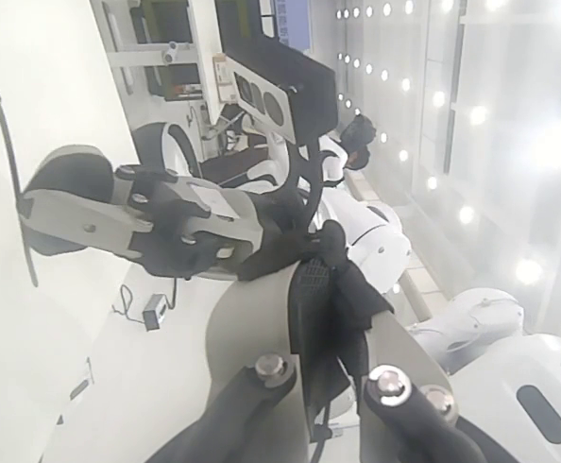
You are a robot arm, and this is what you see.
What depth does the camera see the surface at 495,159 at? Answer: 5.00 m
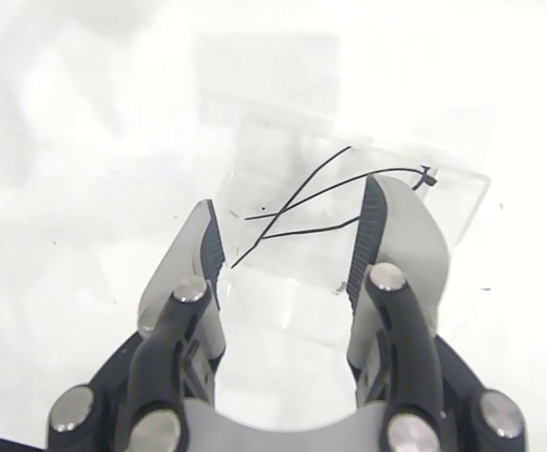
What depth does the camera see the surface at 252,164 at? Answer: 0.17 m
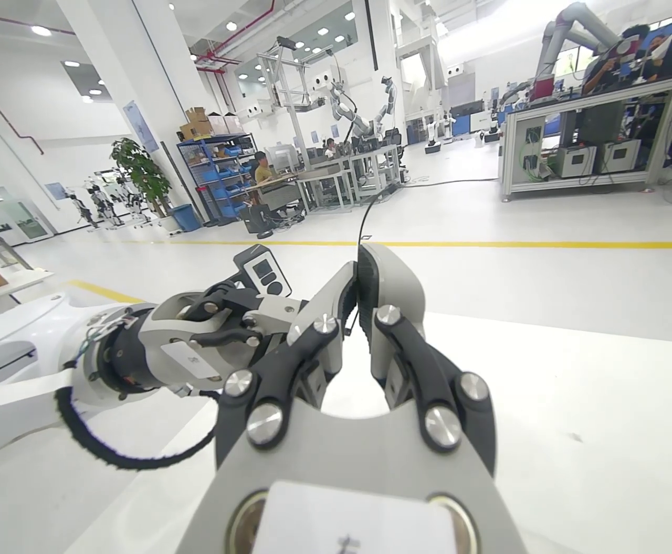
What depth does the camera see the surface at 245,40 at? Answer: 5.28 m
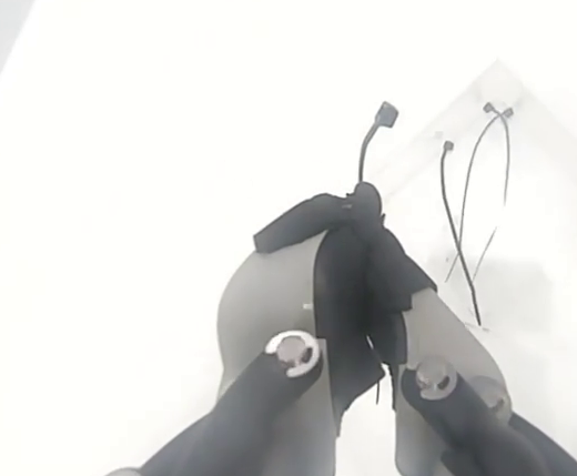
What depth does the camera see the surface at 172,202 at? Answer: 0.33 m
